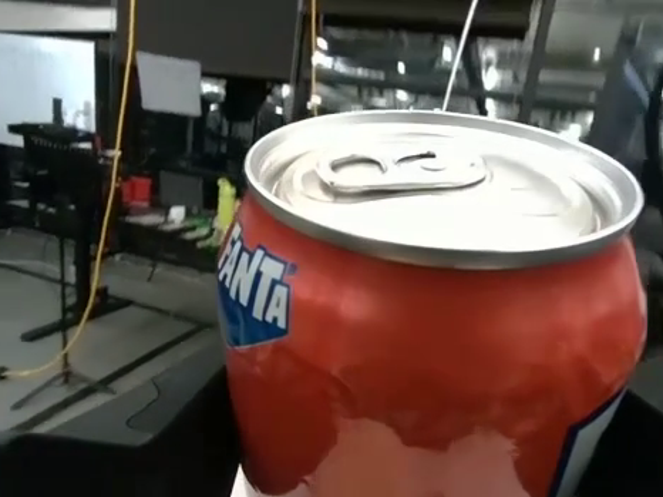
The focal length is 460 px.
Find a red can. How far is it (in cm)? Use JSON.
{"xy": [433, 315], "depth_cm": 5.4}
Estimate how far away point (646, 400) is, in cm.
6.7
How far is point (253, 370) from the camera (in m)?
0.07
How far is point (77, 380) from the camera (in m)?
2.14
